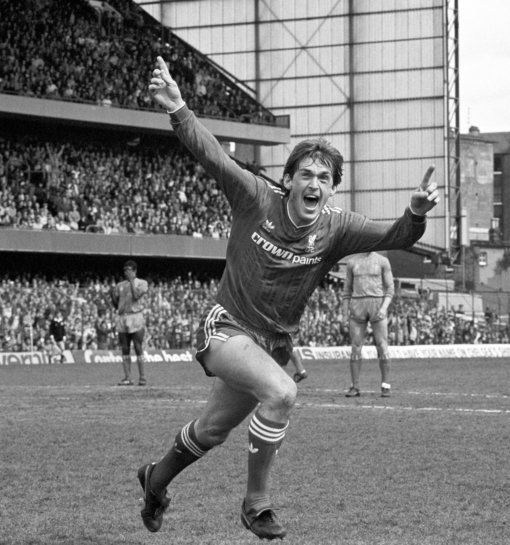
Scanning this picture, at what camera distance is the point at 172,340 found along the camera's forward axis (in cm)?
3008

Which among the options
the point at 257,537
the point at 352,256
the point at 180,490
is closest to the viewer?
the point at 257,537

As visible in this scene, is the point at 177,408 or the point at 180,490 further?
the point at 177,408

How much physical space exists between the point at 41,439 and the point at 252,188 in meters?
4.82

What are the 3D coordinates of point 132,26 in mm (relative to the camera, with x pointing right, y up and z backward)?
(-5589, 11236, -45781)

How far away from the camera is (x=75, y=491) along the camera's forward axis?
683cm

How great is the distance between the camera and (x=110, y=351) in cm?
2853

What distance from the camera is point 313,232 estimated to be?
5777 millimetres

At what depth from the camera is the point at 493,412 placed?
11.9 m

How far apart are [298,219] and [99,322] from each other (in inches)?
920

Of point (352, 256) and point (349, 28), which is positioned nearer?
point (352, 256)

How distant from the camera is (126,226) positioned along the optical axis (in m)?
38.3

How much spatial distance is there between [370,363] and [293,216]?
2240cm

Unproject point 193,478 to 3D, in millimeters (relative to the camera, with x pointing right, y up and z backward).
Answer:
(-458, -1536, -7473)

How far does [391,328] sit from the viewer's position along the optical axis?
115 feet

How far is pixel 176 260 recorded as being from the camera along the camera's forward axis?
141ft

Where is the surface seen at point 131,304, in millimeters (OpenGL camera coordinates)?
(-2175, -562, -17609)

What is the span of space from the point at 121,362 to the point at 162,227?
11635mm

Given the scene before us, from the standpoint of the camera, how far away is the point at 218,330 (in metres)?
5.68

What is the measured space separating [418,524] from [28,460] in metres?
3.80

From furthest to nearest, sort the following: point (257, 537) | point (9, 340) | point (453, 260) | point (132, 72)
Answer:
point (453, 260) > point (132, 72) > point (9, 340) > point (257, 537)

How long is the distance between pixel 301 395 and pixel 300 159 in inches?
381
